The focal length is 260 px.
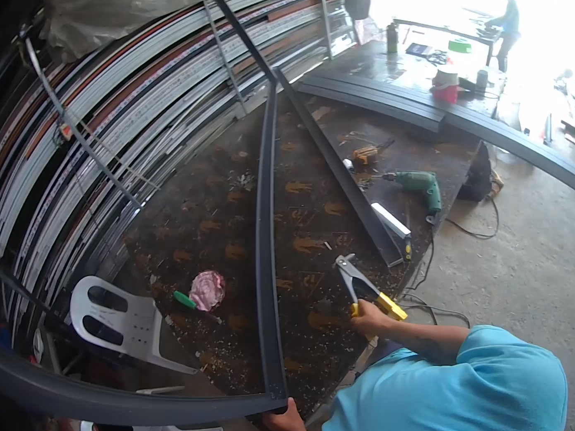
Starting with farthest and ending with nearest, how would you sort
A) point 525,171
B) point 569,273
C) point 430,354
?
point 525,171
point 569,273
point 430,354

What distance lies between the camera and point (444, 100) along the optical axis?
3.110 feet

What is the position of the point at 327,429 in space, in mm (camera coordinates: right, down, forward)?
(37, 327, 288)

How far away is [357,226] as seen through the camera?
79.1 cm

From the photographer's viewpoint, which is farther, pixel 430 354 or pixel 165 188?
pixel 165 188

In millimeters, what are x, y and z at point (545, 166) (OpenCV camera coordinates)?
(1092, -224, 666)

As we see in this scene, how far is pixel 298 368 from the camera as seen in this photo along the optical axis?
0.60m

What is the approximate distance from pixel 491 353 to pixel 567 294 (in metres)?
1.72

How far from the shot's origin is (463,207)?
4.727ft

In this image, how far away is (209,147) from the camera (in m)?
1.36

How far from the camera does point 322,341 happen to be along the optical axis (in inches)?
24.67

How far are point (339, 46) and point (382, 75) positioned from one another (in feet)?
4.17

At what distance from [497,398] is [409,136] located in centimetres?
104.5

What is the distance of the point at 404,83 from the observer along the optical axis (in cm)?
122.0

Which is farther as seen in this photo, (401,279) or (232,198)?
(232,198)

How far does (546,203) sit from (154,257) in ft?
8.37

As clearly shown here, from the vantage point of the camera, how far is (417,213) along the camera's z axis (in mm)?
746

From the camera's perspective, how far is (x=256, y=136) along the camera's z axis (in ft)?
4.19

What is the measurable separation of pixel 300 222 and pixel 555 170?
3.729 ft

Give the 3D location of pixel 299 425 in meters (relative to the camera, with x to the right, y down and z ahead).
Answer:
(-0.008, 0.498, 0.463)

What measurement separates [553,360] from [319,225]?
755 millimetres

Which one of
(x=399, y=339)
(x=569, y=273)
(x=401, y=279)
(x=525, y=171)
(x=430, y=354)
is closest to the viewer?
(x=430, y=354)
